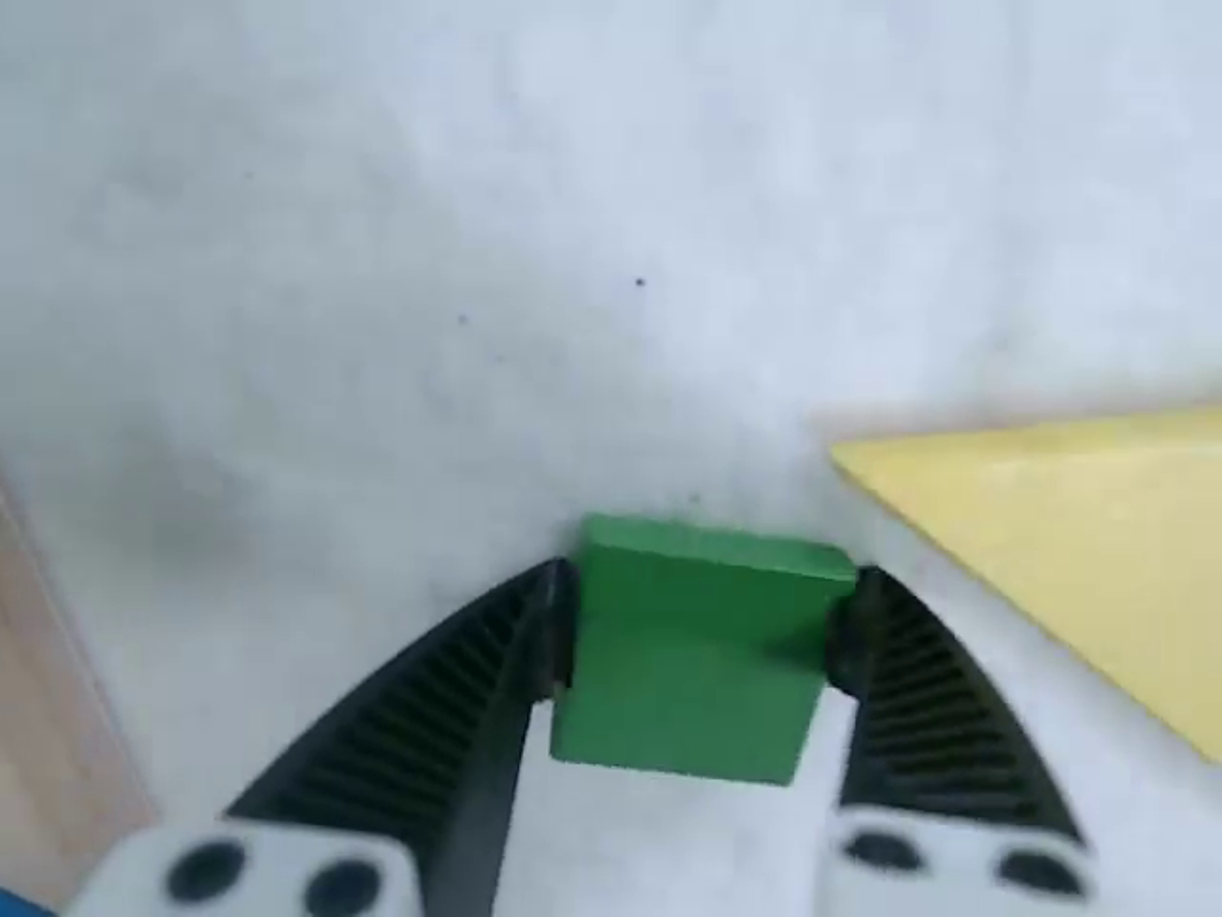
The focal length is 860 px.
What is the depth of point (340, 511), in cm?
11.3
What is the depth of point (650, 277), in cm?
9.9
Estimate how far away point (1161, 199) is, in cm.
9.4
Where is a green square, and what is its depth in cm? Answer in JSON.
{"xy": [703, 650], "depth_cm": 11.4}
